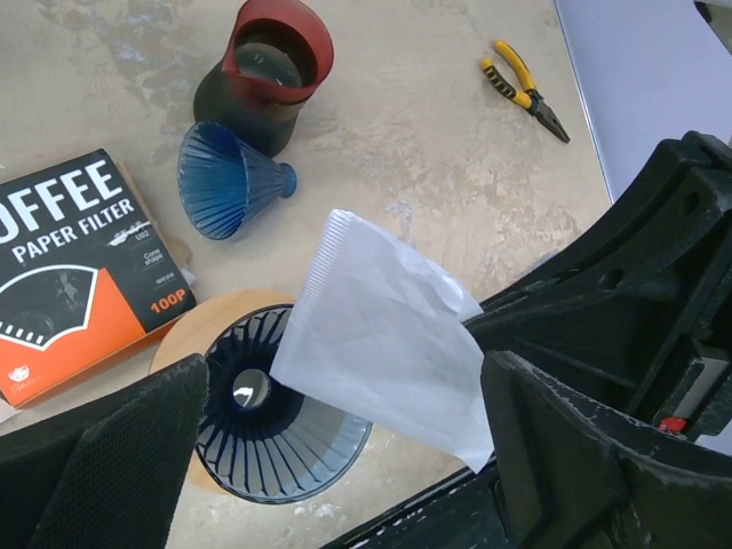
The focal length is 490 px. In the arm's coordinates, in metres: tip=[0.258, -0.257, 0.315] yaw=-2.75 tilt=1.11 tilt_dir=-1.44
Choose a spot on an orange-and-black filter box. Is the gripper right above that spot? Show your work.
Orange-and-black filter box: at (39, 254)
Going straight down, the gripper lands at: (280, 365)
Error right in the image ~ -0.117 m
Error up in the image ~ 0.074 m
Image right, in the arm's axes = (cos(yaw), sin(yaw)) = (cos(-2.75), sin(-2.75)) = (-0.924, -0.382)
Image up, in the arm's axes = (-sin(yaw), cos(yaw)) = (0.382, -0.924)
Move = error right * image right + error up * image up = -0.117 * (-0.924, -0.382) + 0.074 * (0.382, -0.924) = (0.136, -0.024) m
Goal = tip + move = (0.258, -0.257) + (0.136, -0.024) = (0.394, -0.281) m
Length of the move = sqrt(0.136**2 + (-0.024)**2) = 0.138 m
Lined up (within 0.02 m)? 0.138 >= 0.02, so no
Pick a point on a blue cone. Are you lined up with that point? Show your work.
Blue cone: at (231, 180)
Going straight down, the gripper lands at: (280, 365)
Error right in the image ~ 0.011 m (measured parallel to the ground, though from here the point appears left of the landing spot)
Error up in the image ~ 0.168 m
Image right, in the arm's axes = (cos(yaw), sin(yaw)) = (cos(-2.75), sin(-2.75)) = (-0.924, -0.382)
Image up, in the arm's axes = (-sin(yaw), cos(yaw)) = (0.382, -0.924)
Move = error right * image right + error up * image up = 0.011 * (-0.924, -0.382) + 0.168 * (0.382, -0.924) = (0.054, -0.159) m
Goal = tip + move = (0.258, -0.257) + (0.054, -0.159) = (0.312, -0.416) m
Length of the move = sqrt(0.054**2 + (-0.159)**2) = 0.168 m
Lined up (within 0.02 m)? 0.168 >= 0.02, so no
